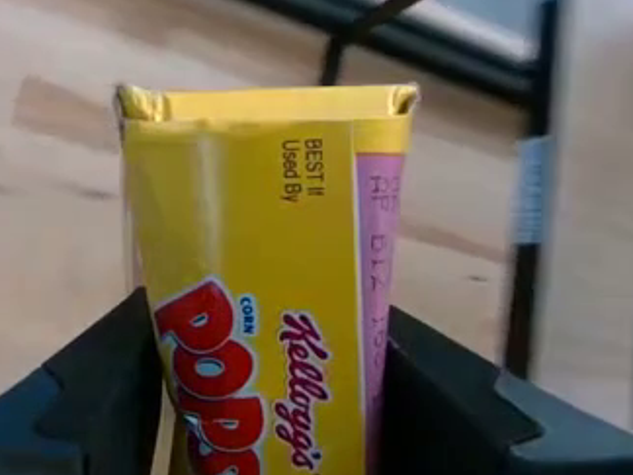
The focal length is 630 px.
farther of the spot at (340, 139) and the spot at (55, 235): the spot at (55, 235)
measured depth of the spot at (311, 77): 0.340 m
the spot at (626, 104) or the spot at (317, 442) farther away: the spot at (626, 104)
the spot at (313, 376) depth (from camera): 0.079 m
point-to-point distance the spot at (313, 376)–the spot at (311, 77): 0.281 m
